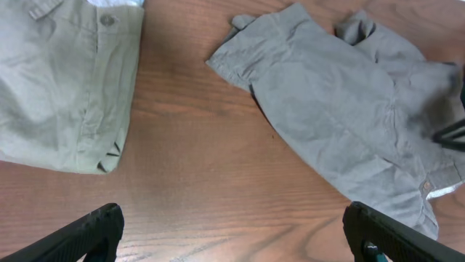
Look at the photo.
For it to be horizontally centred in the picture, the khaki shorts at <59, 86> would have to travel to the right.
Against the khaki shorts at <59, 86>, in depth from the camera, the grey shorts at <349, 109> is farther.
Since the khaki shorts at <59, 86> won't move, the grey shorts at <349, 109> must go to the left in the image to meet it.
